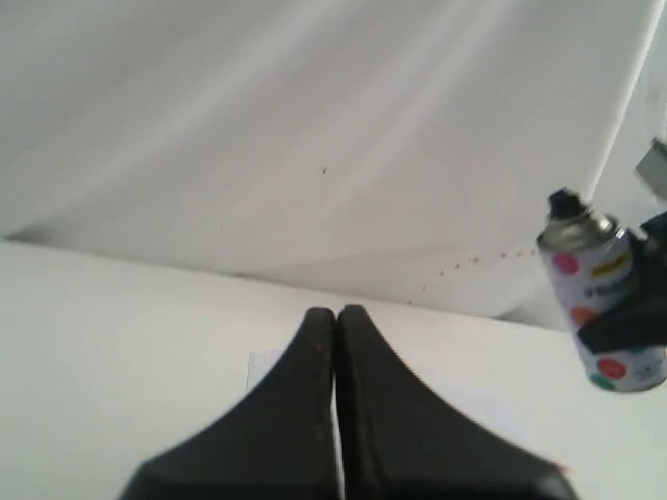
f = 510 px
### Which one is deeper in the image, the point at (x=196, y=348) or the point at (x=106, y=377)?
The point at (x=196, y=348)

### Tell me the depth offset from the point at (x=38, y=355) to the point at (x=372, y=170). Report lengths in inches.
~6.5 inches

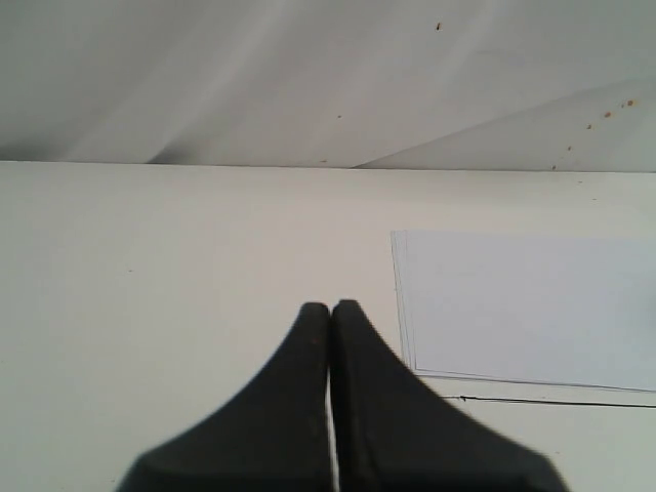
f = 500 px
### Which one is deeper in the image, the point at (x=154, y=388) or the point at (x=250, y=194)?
The point at (x=250, y=194)

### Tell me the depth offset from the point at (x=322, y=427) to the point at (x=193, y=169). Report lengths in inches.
~24.2 inches

